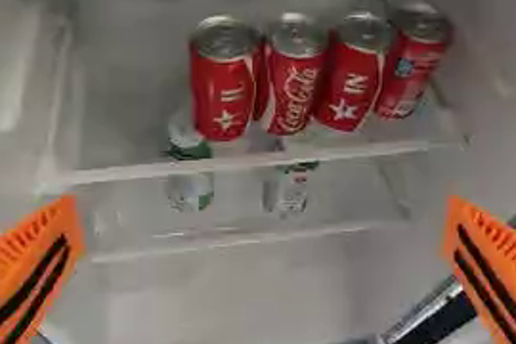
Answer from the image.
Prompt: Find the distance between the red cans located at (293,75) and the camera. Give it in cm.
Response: 36.8 cm

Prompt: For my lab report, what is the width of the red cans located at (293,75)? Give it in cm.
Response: 4.4 cm

